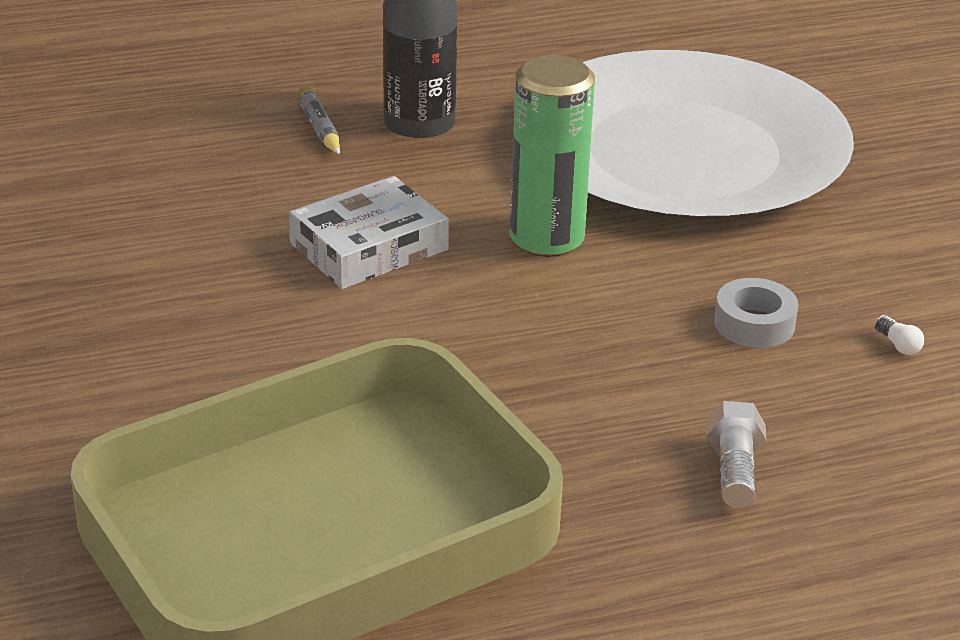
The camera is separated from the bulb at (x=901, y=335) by 47.7 in.
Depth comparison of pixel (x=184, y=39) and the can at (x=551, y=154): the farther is pixel (x=184, y=39).
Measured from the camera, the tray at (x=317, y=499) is 42.8 in away.
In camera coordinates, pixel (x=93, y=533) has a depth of 40.5 in.
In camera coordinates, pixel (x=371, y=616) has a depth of 39.4 in.
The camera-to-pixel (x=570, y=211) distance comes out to 50.6 in.
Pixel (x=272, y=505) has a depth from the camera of 42.6 in.
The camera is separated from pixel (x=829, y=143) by 55.5 in.
